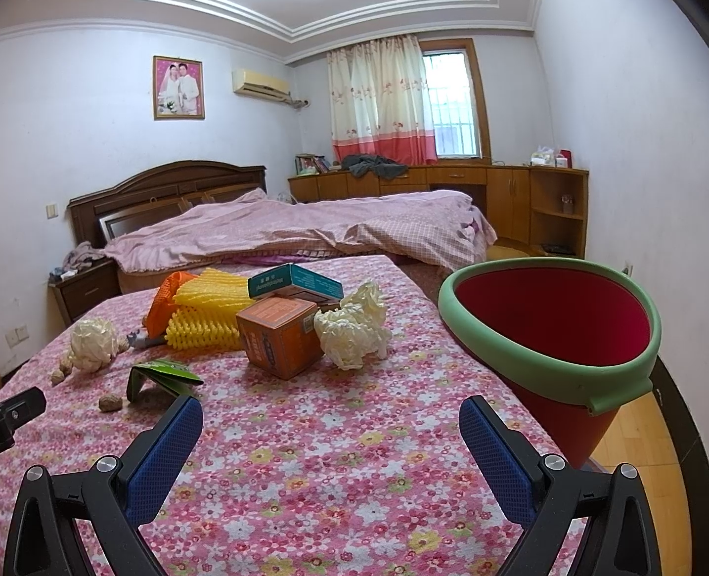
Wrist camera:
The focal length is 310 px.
Q: distance the spot at pixel (176, 228) and the spot at pixel (350, 422)
Options: 4.39 m | 9.38 m | 2.06 m | 0.96 m
A: 2.06 m
Q: Tell me how far it is between the spot at pixel (457, 216) and the spot at pixel (241, 129).
Options: 0.55 m | 1.19 m | 5.57 m | 2.57 m
A: 2.57 m
Q: Using depth, how far is the spot at pixel (547, 381) from the spot at pixel (175, 472)?
Options: 0.21 m | 0.44 m | 0.05 m | 0.11 m
A: 0.21 m
Q: Distance from camera: which is greater, the spot at pixel (457, 216) or the spot at pixel (547, 381)?
Options: the spot at pixel (457, 216) | the spot at pixel (547, 381)
A: the spot at pixel (457, 216)
Q: Which is nearer to us in this shot, the spot at pixel (175, 472) or the spot at pixel (176, 228)?
Options: the spot at pixel (175, 472) | the spot at pixel (176, 228)
A: the spot at pixel (175, 472)
Q: Work out whether the spot at pixel (400, 51) or the spot at pixel (350, 422) is the more distant one.
Options: the spot at pixel (350, 422) | the spot at pixel (400, 51)
A: the spot at pixel (400, 51)
Q: What's the camera's distance to the spot at pixel (241, 129)?
Options: 1.32 m | 5.70 m | 2.74 m | 0.64 m
A: 2.74 m
